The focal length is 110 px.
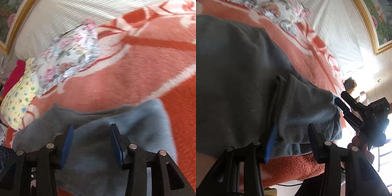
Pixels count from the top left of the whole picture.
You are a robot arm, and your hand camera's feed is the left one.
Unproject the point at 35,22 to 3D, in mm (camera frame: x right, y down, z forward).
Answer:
(-364, -461, 420)

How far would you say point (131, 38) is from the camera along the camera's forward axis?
0.314m

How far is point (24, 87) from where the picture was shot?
0.540 meters

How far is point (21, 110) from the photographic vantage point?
0.512 meters

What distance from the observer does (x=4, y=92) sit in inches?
24.71

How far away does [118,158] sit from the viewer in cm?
7.5

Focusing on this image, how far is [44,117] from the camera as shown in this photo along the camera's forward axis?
0.325 m

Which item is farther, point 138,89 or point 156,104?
point 138,89

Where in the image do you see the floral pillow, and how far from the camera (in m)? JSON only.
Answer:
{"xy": [71, 54], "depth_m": 0.417}

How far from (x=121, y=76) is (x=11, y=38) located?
4.311 feet

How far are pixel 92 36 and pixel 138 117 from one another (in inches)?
17.50

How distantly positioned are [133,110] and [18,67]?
94.6cm

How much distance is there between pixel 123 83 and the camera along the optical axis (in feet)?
0.801

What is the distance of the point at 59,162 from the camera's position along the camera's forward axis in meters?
0.062

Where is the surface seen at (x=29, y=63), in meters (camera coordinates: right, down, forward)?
(-0.511, -0.264, 0.640)

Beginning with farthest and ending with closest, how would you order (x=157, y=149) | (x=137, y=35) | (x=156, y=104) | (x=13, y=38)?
(x=13, y=38) → (x=137, y=35) → (x=156, y=104) → (x=157, y=149)

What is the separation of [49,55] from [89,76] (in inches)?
13.01

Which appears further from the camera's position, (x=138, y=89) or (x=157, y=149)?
(x=138, y=89)
